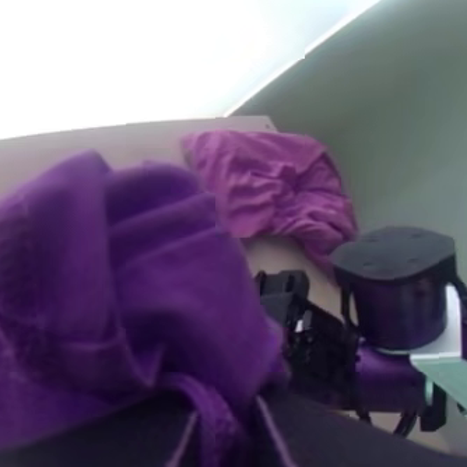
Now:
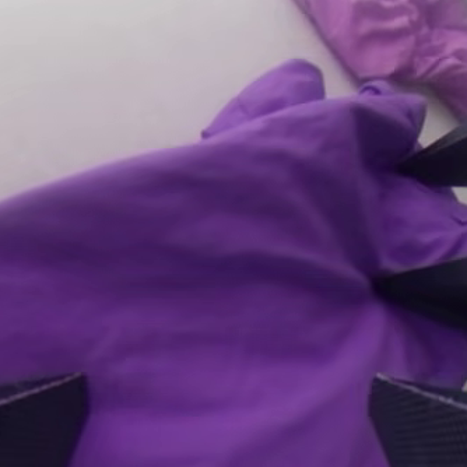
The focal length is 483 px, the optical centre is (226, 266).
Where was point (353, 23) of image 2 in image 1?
[228, 201]
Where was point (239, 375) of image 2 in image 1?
hidden
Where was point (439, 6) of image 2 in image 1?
[307, 174]
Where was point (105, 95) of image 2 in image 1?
hidden
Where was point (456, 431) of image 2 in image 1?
on the gripper
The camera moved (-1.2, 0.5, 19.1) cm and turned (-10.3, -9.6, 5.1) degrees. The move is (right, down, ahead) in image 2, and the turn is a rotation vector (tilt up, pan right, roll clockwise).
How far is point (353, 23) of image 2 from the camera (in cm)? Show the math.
Match in image 1: (228, 201)
Lens distortion: too large to triangulate
Depth ≈ 29.9 cm
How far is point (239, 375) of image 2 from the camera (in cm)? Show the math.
Match in image 1: hidden, so can't triangulate
Depth ≈ 14.0 cm
